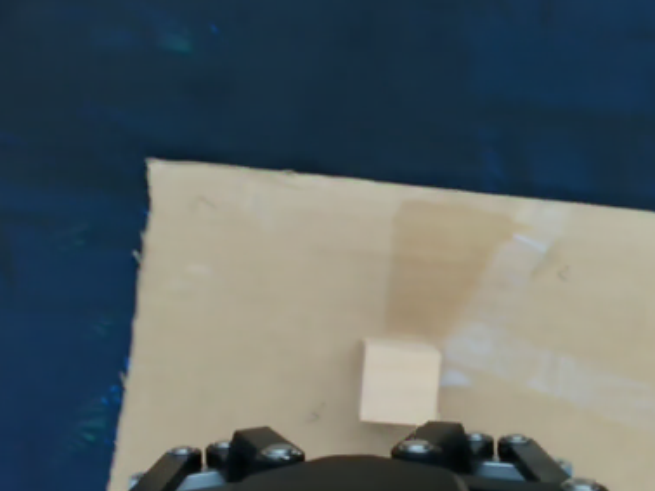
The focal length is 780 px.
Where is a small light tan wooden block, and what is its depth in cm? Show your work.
Position in the image: (402, 361)
Edge pixels: (362, 379), (439, 384)
Apparent size = sqrt((439 - 362)^2 + (384 - 379)^2) = 77 px
True size: about 3.1 cm
Distance from the camera = focal length * true size / apparent size = 780 * 3.1 / 77 = 31.4 cm
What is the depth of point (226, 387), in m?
0.339
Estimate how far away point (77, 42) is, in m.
0.342
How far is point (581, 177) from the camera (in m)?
0.350
